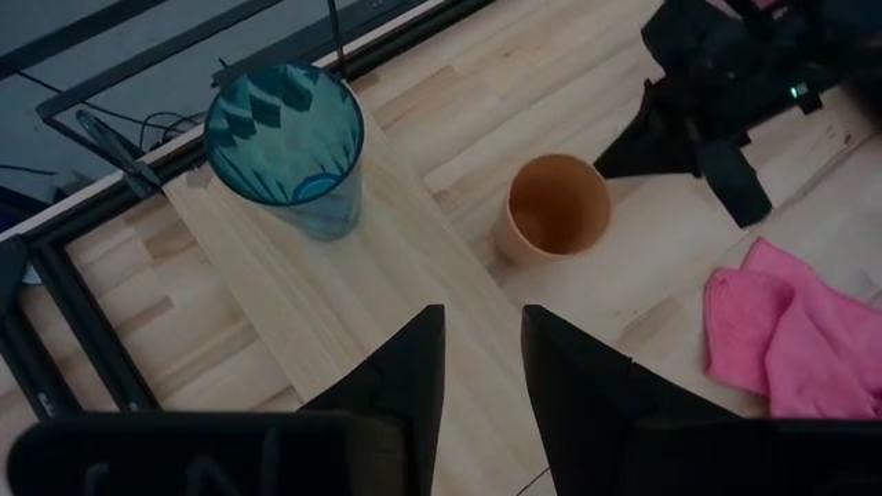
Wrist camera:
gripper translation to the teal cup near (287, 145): left: 0.130 m / up: 0.016 m / forward: 0.248 m
